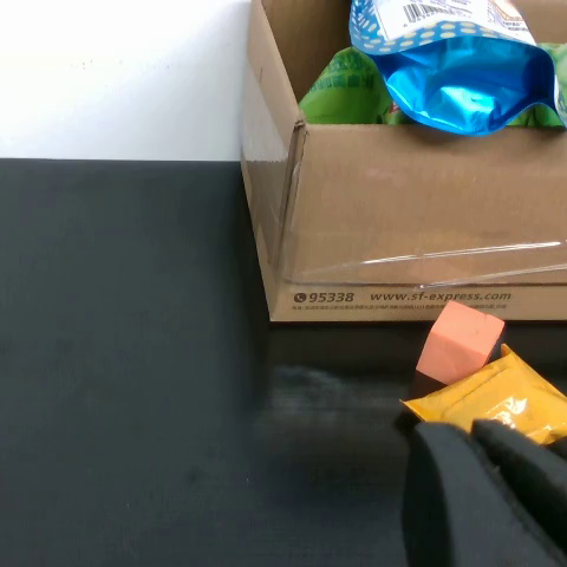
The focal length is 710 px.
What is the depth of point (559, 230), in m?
0.439
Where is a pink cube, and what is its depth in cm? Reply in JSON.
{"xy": [463, 337], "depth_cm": 44.1}
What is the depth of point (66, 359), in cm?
46.2
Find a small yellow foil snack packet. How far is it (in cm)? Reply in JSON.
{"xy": [508, 392], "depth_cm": 40.8}
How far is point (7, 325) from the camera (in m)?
0.485
